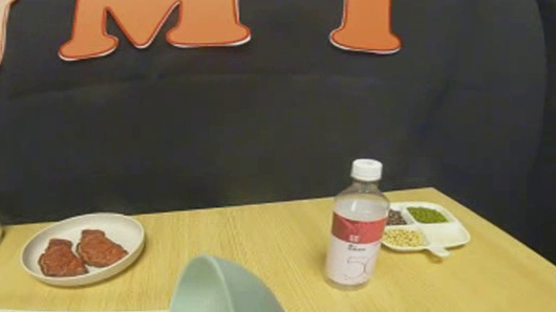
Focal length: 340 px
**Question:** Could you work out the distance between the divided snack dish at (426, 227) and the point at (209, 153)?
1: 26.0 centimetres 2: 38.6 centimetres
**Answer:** 2: 38.6 centimetres

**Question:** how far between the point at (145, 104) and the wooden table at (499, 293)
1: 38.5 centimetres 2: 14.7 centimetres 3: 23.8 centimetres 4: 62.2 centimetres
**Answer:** 4: 62.2 centimetres

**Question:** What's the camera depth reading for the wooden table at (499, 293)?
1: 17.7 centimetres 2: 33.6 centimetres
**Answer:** 2: 33.6 centimetres

